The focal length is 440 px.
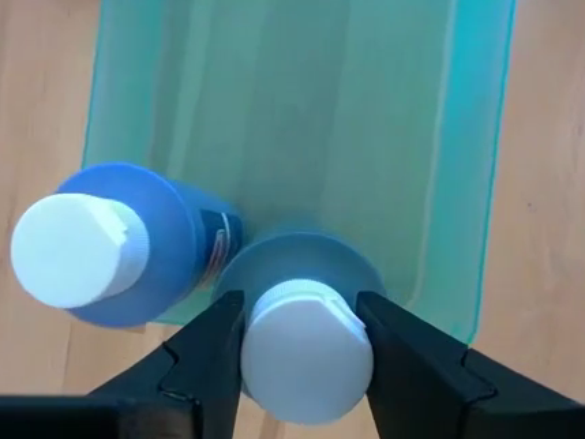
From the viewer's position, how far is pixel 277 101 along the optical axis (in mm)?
265

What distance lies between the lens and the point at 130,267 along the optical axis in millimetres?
106

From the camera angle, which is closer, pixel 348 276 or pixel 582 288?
pixel 348 276

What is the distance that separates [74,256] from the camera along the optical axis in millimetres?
99

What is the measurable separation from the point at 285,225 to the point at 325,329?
176mm

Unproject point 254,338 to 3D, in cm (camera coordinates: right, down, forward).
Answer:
(-0.8, 2.4, 8.8)

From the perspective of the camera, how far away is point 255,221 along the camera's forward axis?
0.26 metres

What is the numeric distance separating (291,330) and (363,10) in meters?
0.23

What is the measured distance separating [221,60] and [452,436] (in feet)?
0.81

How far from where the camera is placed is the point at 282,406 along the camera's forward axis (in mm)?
89

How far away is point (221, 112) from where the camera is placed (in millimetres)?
264

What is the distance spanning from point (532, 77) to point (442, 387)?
0.25m

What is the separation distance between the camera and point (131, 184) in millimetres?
125

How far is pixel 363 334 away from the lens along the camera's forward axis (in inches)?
3.54

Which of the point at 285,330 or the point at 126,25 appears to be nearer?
the point at 285,330

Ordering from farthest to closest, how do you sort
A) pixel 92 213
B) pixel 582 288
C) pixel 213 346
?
pixel 582 288 > pixel 92 213 > pixel 213 346

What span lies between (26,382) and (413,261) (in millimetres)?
251

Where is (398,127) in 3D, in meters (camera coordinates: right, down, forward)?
(0.061, -0.053, 0.264)

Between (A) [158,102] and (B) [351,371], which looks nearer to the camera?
(B) [351,371]

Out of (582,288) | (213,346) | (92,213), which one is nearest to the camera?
(213,346)

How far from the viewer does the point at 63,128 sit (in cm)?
26.5

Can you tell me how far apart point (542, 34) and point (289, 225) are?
181 mm

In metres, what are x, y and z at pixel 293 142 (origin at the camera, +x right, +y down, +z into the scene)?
(0.000, -0.045, 0.264)
